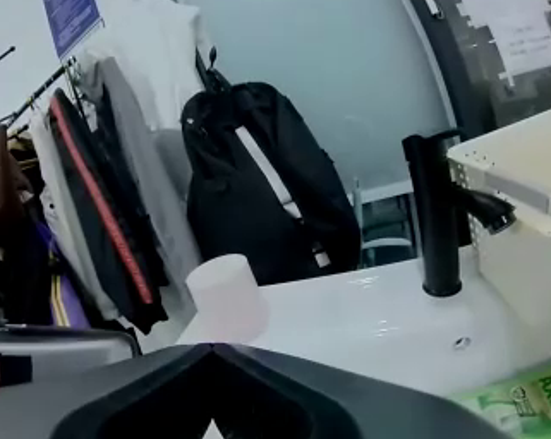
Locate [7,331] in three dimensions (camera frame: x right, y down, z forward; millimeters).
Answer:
(-161, 74, 101)

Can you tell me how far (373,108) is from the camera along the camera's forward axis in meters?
1.006

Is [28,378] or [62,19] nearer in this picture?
[28,378]

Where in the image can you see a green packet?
(531, 400)

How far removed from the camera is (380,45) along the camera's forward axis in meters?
0.918

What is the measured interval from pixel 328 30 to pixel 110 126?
909 millimetres

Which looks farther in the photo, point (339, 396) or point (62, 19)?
point (62, 19)

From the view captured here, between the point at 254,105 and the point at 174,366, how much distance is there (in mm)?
580

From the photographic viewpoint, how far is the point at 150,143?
20.91 inches

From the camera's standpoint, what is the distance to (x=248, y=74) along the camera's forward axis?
103.0cm

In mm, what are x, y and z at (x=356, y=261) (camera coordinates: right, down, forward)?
(171, 88, 553)

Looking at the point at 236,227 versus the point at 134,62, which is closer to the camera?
the point at 236,227

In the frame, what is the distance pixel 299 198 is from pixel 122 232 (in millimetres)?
441

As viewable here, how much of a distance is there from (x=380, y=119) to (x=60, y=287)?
1.247m

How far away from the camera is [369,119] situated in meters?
1.021

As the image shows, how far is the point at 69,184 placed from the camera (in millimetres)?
537

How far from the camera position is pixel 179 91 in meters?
0.571

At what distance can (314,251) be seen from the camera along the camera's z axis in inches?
21.84

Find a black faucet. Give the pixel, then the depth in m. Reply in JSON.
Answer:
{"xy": [443, 213], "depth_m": 0.258}
